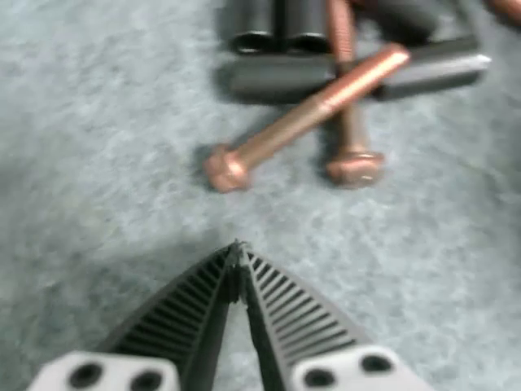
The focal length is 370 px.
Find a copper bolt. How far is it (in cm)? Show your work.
Location: (226, 167)
Opposite edges: (209, 180), (401, 66)
Size in the image = sqrt((401 - 209)^2 + (180 - 66)^2) = 223 px
Physical size ≈ 7.3 cm
Depth = focal length * physical size / size in the image = 370 * 7.3 / 223 = 12.1 cm
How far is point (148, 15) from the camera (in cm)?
14.6
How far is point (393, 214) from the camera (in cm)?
13.1
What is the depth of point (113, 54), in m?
0.145
